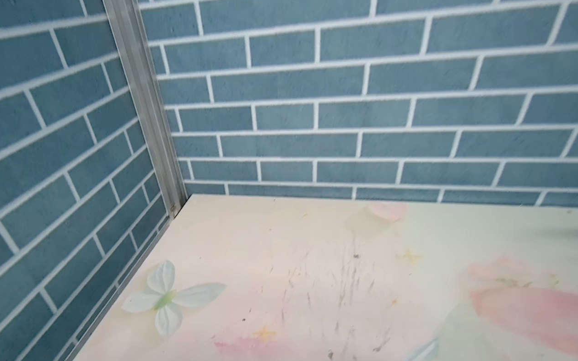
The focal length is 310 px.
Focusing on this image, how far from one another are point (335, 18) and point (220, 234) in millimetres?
291

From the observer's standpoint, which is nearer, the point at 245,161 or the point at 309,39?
the point at 309,39

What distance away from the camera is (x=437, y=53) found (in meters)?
0.421

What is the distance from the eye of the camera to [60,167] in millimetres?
347

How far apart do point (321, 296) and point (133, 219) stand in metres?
0.338

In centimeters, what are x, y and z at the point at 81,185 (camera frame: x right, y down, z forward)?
(-27.3, 0.6, 37.8)

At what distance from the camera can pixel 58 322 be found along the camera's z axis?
1.061 feet

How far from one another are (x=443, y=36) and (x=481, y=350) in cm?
32.1

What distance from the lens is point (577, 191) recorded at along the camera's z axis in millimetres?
470

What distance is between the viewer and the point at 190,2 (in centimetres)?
42.6

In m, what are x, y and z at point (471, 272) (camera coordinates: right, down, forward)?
(0.197, 0.097, 0.352)

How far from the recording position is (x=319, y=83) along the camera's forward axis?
45.1 centimetres

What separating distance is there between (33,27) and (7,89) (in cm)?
7.7

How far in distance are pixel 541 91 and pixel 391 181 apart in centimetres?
18.6

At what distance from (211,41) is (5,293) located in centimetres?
37.4

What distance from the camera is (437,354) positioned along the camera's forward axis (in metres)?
0.264

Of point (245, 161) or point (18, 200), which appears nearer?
point (18, 200)

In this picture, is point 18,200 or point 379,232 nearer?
point 18,200

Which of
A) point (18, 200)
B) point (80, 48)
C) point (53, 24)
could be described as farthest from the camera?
point (80, 48)

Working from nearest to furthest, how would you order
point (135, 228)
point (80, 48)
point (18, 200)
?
1. point (18, 200)
2. point (80, 48)
3. point (135, 228)

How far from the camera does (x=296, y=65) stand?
0.445 meters

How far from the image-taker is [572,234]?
40.3cm

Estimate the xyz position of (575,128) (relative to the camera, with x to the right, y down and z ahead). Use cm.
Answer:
(34.2, -5.3, 43.8)
